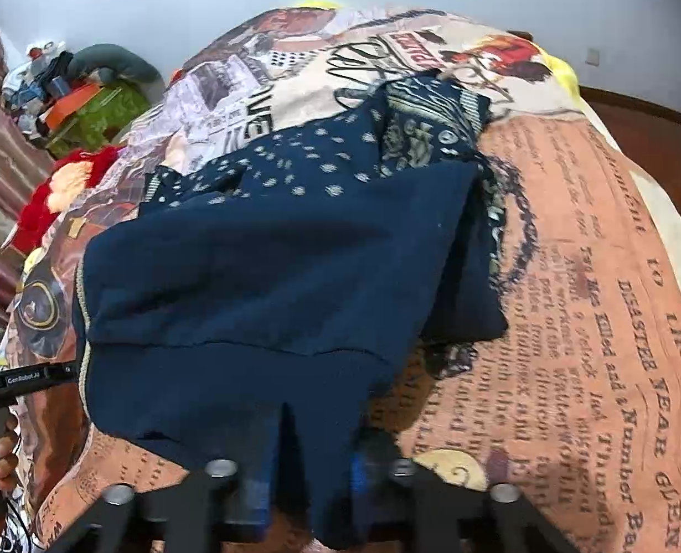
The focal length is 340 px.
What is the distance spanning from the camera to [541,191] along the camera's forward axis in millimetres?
204

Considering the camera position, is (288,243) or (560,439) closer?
(560,439)

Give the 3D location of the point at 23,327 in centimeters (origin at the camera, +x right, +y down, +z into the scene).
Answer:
(-43.1, 5.6, 31.0)

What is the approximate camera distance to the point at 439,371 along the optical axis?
5.17 inches

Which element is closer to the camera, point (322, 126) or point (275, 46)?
point (322, 126)

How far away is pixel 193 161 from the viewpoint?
45.2 cm

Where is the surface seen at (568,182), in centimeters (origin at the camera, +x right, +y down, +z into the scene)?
(16.5, -7.1, 19.9)

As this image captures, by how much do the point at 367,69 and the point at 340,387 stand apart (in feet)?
1.26

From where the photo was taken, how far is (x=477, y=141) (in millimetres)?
255

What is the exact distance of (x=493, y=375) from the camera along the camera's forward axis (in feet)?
0.41

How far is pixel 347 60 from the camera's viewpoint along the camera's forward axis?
397 millimetres

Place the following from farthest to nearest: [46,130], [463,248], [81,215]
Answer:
[46,130] > [81,215] > [463,248]

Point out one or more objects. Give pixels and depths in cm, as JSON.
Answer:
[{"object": "green box", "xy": [94, 105], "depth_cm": 113.8}]

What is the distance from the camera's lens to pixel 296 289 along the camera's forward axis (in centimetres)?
13.2

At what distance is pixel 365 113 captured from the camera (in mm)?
259

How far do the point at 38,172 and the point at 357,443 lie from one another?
201.4cm

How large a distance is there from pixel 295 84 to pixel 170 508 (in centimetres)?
43.5

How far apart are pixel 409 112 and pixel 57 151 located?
1858 millimetres
